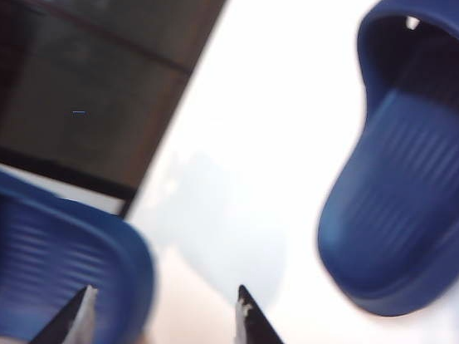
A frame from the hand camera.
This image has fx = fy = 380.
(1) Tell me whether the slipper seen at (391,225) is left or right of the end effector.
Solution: right
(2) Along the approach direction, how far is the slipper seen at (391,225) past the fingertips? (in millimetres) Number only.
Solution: 103
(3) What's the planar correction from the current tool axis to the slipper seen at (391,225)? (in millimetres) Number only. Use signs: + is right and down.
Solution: 117, 74
